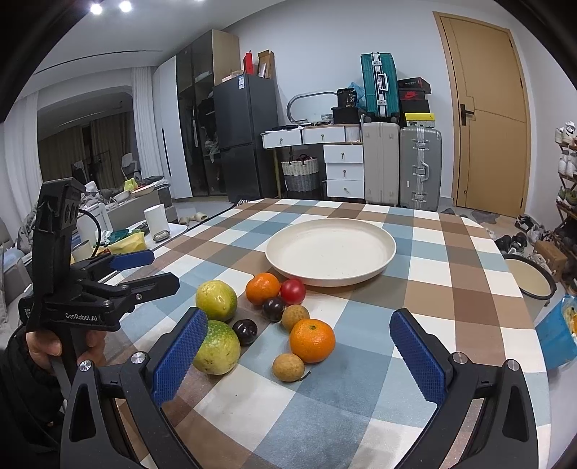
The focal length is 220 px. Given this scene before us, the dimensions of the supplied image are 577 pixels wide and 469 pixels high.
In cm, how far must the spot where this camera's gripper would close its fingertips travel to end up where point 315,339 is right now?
5.3

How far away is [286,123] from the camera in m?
2.38

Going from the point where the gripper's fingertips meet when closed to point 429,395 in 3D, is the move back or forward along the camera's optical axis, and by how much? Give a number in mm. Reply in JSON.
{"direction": "back", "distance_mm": 71}

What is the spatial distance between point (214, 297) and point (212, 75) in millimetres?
3084

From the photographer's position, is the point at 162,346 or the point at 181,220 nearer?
the point at 162,346

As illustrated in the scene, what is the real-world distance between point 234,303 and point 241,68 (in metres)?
3.09

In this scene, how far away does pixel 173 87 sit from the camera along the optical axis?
2.30 metres

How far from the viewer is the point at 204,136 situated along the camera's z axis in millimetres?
2572

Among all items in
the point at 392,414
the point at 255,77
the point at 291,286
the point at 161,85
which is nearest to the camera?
the point at 392,414

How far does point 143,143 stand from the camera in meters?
2.66

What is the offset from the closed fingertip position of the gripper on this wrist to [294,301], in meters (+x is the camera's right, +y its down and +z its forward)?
(-0.006, 0.021, 0.111)

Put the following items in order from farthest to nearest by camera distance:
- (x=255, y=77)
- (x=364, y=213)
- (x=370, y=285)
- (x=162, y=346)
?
(x=255, y=77), (x=364, y=213), (x=370, y=285), (x=162, y=346)

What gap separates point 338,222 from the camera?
0.41 meters

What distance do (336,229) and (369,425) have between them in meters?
0.34

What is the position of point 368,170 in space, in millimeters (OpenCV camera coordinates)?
(618, -692, 1807)

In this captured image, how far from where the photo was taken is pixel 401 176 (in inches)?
66.22

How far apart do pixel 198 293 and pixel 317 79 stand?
261.8 centimetres

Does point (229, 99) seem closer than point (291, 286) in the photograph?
No

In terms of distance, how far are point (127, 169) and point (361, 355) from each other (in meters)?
4.75

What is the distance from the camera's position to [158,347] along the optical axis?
0.07 m

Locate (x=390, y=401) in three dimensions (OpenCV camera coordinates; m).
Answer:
(0.072, 0.119, 0.132)

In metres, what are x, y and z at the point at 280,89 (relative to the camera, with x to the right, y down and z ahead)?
(-0.228, -1.953, 2.187)

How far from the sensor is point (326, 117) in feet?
6.53

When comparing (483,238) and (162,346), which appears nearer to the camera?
(162,346)

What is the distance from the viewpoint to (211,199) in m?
3.10

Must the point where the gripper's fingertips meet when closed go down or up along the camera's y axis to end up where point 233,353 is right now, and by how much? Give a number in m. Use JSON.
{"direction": "down", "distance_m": 0.052}

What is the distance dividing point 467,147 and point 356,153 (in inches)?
52.91
